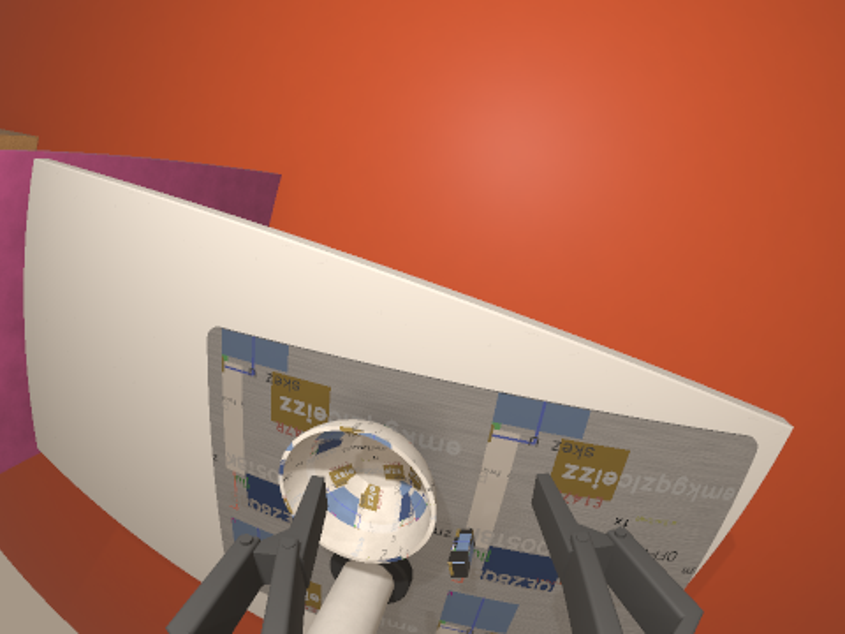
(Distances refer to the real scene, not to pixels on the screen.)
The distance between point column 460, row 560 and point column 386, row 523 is 7.6cm.
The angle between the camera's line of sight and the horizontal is 72 degrees.
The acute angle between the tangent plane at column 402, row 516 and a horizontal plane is 59 degrees.
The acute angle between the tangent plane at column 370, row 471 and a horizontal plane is 1 degree.
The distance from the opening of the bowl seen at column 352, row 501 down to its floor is 6.8cm.
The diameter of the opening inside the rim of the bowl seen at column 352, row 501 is 12.8cm.
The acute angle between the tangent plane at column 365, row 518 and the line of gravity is 31 degrees.
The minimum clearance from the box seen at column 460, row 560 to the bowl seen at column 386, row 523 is 3.8cm.
